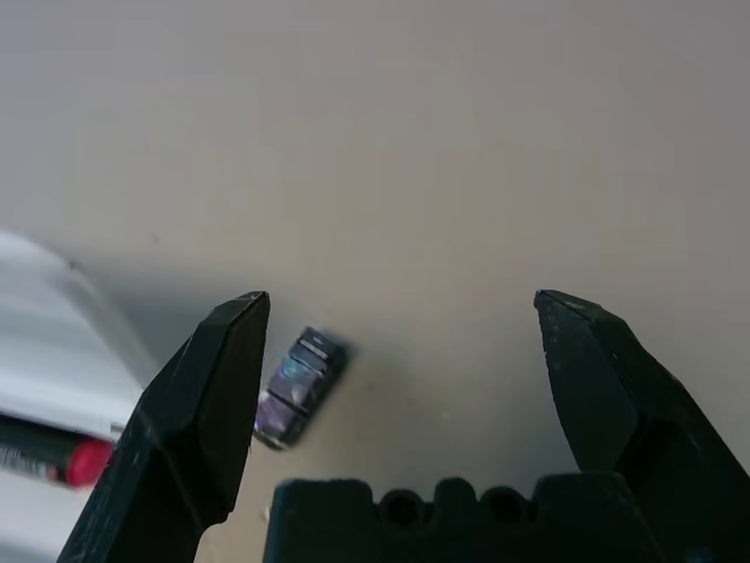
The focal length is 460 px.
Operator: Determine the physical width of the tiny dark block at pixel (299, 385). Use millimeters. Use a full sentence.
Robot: Side to side, the width of the tiny dark block at pixel (299, 385) is about 21 mm.
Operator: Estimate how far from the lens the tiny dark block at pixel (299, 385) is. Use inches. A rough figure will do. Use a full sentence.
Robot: From the lens, the tiny dark block at pixel (299, 385) is about 7 in away.
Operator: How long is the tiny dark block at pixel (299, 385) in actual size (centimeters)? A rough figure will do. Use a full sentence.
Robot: The true length of the tiny dark block at pixel (299, 385), not its pixel size, is 4 cm.
